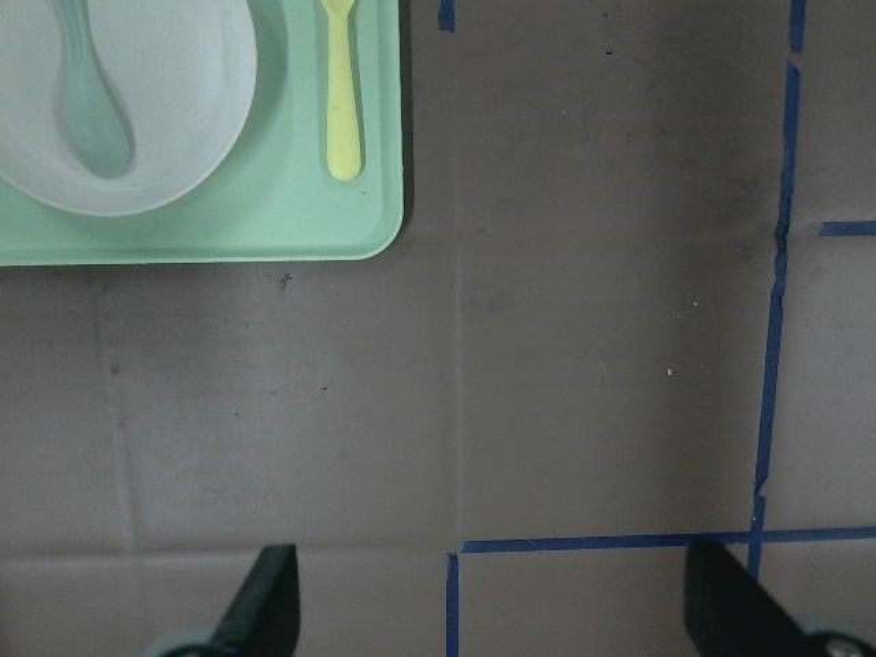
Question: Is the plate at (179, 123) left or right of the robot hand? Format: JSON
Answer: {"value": "left"}

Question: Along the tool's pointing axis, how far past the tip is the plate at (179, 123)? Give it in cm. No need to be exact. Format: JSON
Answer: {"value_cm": 28}

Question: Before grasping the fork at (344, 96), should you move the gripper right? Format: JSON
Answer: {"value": false}

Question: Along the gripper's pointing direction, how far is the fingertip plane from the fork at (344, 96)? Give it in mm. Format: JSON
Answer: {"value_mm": 279}

